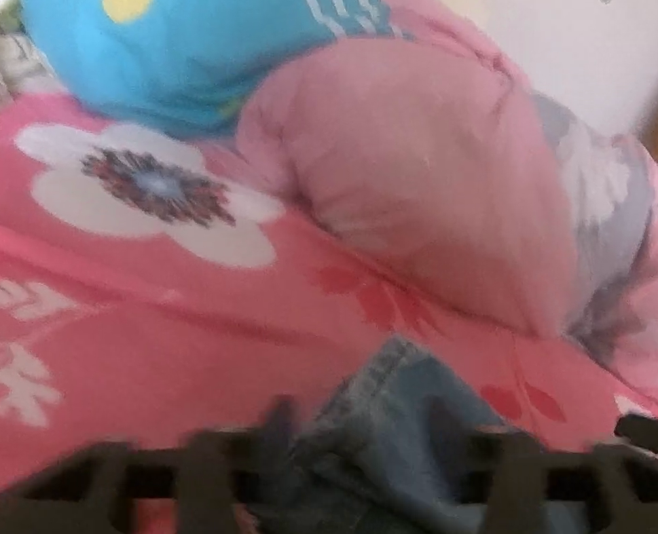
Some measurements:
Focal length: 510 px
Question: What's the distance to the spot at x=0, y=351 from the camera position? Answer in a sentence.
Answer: In camera coordinates, the spot at x=0, y=351 has a depth of 17.2 cm.

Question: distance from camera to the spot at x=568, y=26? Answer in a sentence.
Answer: From the lens, the spot at x=568, y=26 is about 211.2 cm away.

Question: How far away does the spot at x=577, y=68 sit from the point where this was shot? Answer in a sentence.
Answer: The camera depth at the spot at x=577, y=68 is 218.0 cm.

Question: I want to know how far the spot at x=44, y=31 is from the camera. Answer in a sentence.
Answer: From the viewpoint of this photo, the spot at x=44, y=31 is 43.8 cm away.

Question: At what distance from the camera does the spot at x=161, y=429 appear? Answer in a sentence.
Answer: By my estimate, the spot at x=161, y=429 is 18.9 cm from the camera.

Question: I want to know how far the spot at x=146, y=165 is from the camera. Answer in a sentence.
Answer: From where the picture was taken, the spot at x=146, y=165 is about 42.4 cm away.

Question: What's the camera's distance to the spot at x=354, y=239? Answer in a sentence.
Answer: The distance from the camera to the spot at x=354, y=239 is 46.7 cm.

